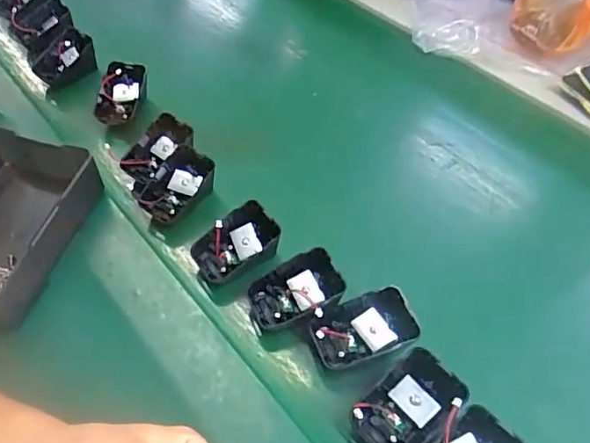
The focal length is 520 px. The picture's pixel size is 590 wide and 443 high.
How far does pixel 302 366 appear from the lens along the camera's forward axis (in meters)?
0.38

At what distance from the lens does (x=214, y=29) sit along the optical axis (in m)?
1.03

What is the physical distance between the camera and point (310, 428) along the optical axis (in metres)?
0.36

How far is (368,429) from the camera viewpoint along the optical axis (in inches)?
13.96

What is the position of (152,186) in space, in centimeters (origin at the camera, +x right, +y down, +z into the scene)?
(-13.3, -3.1, 45.8)

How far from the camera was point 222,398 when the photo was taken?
36.1 cm

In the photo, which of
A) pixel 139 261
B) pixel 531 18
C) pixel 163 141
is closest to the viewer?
pixel 139 261

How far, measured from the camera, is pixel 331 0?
716 millimetres

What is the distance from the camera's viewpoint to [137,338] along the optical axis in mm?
379

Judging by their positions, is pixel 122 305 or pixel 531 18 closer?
pixel 122 305

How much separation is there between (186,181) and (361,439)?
250 mm

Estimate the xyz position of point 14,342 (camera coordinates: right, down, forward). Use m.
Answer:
(-0.218, 0.094, 0.371)

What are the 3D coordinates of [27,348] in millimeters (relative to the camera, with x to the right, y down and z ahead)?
(-207, 98, 370)

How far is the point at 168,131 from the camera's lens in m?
0.47

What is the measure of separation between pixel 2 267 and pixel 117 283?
98 millimetres

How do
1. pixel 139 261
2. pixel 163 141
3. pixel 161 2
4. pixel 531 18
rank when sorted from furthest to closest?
pixel 161 2 → pixel 531 18 → pixel 163 141 → pixel 139 261

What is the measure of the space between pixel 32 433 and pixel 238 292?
0.21 m

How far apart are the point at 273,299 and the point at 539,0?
0.45m

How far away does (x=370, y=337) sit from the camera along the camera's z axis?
1.255 feet

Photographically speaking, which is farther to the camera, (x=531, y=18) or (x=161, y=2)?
(x=161, y=2)

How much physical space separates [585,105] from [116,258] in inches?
18.69

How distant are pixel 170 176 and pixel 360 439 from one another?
10.43 inches

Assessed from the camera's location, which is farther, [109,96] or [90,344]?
[109,96]
